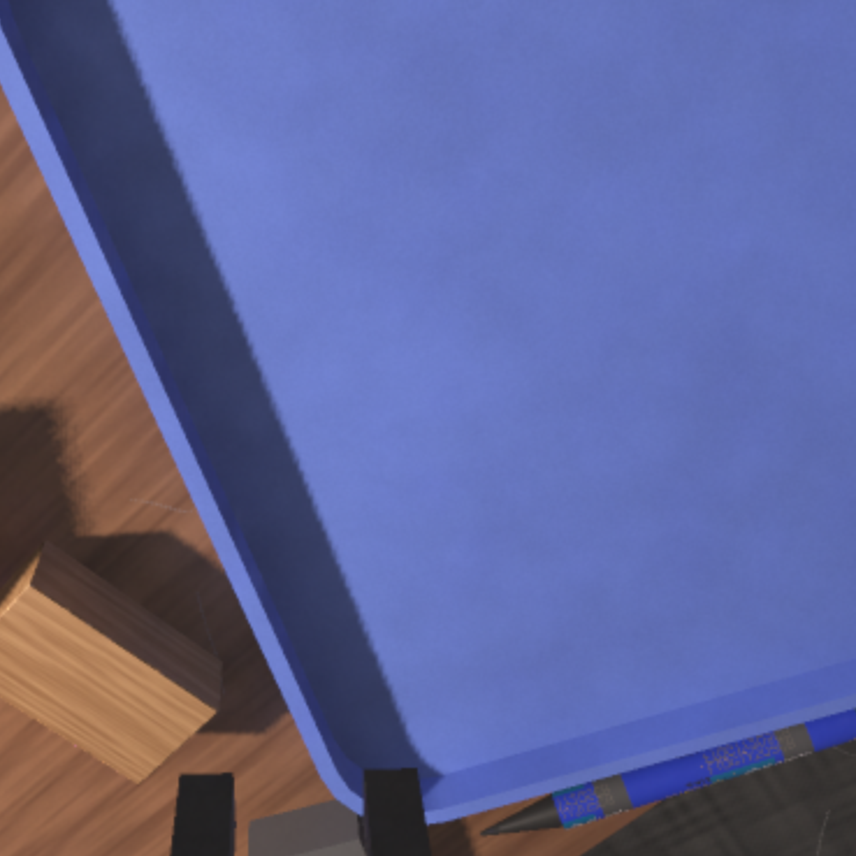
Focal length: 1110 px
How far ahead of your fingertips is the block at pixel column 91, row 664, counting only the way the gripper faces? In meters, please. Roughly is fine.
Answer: 0.11 m in the pointing direction.
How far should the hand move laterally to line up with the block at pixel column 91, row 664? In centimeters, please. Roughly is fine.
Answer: It's 5 cm to the left.
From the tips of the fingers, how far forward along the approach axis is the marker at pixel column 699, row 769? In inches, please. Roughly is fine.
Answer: Close to 5 in.
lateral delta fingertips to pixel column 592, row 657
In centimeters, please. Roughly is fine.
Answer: It comes to 8 cm to the right.
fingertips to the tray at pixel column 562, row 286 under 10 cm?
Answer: No.
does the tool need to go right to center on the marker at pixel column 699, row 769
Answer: Yes.
